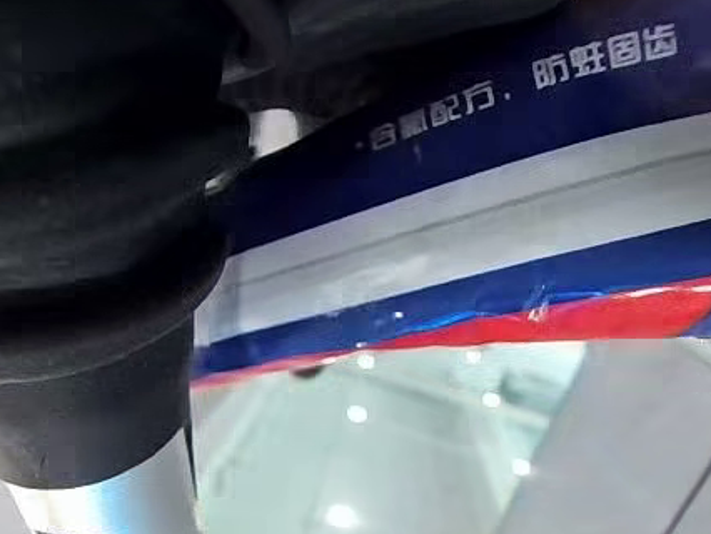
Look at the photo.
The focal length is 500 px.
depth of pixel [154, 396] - 6.6 cm.
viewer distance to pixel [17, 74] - 3.9 cm.
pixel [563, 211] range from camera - 8.0 cm.
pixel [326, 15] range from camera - 6.6 cm.
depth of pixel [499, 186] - 8.1 cm.
